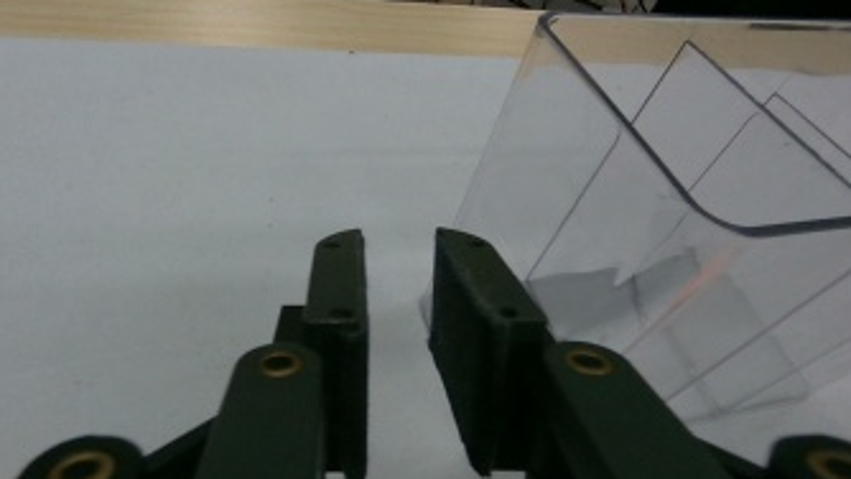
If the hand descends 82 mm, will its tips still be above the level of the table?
no
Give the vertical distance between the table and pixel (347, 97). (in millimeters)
0
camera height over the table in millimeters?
153
